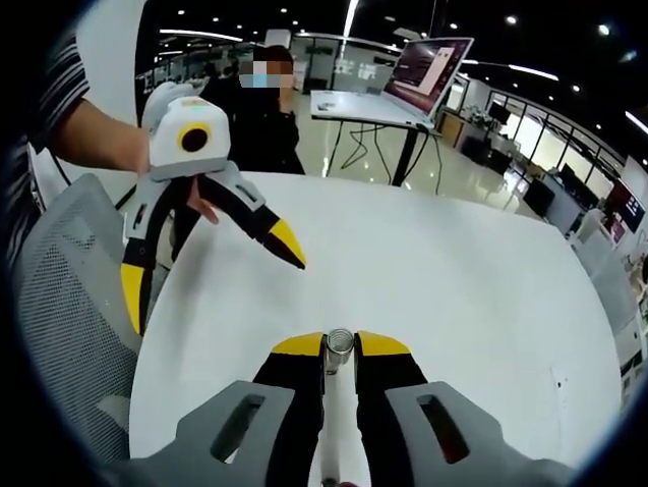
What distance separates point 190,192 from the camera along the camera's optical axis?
0.639 ft

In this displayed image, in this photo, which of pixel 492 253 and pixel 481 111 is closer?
pixel 492 253

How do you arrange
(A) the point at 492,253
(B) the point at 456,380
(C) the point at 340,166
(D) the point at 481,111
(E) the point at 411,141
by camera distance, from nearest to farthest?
(B) the point at 456,380
(A) the point at 492,253
(E) the point at 411,141
(C) the point at 340,166
(D) the point at 481,111

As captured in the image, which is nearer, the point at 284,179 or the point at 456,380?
the point at 456,380

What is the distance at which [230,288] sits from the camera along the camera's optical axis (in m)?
0.234

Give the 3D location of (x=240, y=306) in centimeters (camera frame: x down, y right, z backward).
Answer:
(6.9, -9.3, -22.0)

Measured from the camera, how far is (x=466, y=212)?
42.7 centimetres

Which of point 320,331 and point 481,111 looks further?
point 481,111

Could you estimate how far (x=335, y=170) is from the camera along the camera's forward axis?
2072 mm

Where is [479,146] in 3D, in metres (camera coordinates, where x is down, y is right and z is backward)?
(-2.022, 3.212, -3.274)

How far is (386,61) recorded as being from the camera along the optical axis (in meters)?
3.384

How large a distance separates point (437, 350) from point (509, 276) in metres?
0.244

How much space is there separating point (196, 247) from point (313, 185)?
248 millimetres

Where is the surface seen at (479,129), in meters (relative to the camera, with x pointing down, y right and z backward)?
(-2.342, 3.180, -3.112)

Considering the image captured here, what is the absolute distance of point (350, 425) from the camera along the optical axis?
14.1 centimetres

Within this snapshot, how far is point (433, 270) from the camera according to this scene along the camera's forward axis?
0.943 ft

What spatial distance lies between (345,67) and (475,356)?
5.270 m

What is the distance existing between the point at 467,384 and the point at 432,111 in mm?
482

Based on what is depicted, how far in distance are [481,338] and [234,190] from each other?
33.9cm

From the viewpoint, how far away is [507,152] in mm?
3072

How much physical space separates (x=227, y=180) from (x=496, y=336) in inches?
15.10

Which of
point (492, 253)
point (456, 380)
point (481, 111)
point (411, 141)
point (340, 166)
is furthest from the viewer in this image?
point (481, 111)

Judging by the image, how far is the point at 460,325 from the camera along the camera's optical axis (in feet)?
0.727
